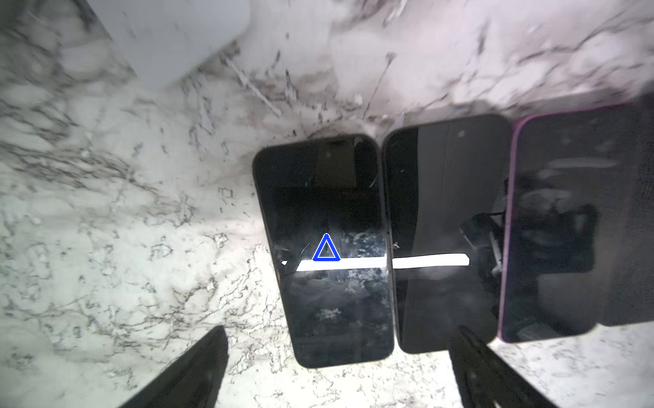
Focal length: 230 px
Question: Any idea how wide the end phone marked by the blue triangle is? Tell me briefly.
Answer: 71 mm wide.

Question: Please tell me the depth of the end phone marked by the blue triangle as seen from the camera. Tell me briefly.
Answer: Roughly 140 mm.

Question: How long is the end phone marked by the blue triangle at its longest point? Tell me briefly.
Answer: Approximately 145 mm.

